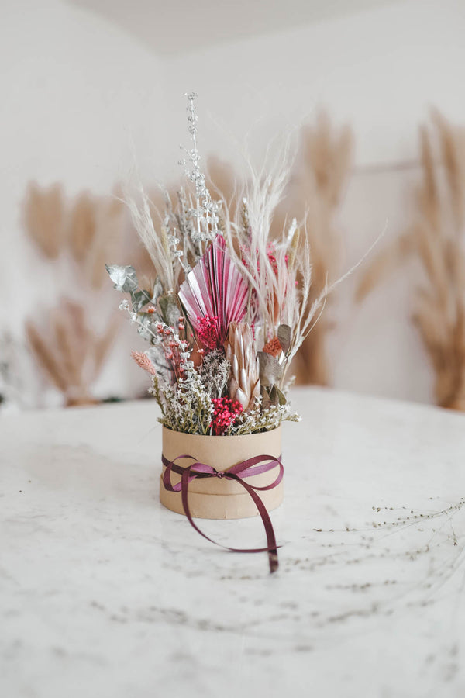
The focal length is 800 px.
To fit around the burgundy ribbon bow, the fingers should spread 11.2cm.
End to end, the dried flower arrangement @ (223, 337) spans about 39.3cm.
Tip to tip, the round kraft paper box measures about 10.0cm.
